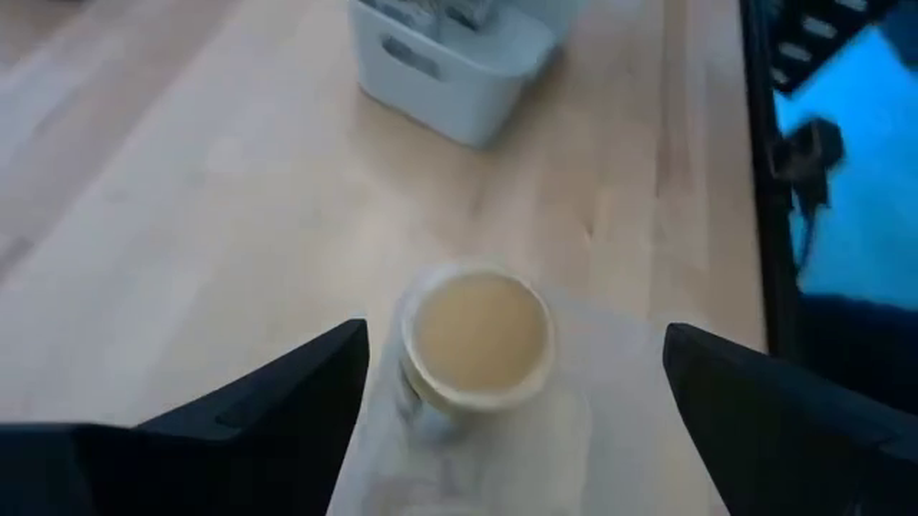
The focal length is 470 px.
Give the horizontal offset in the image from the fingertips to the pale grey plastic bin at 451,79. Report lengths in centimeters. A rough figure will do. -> left 2
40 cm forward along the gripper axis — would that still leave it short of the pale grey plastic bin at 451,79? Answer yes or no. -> no
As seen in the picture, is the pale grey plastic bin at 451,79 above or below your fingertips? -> above
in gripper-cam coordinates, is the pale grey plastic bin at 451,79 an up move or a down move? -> up
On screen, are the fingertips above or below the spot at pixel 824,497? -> above
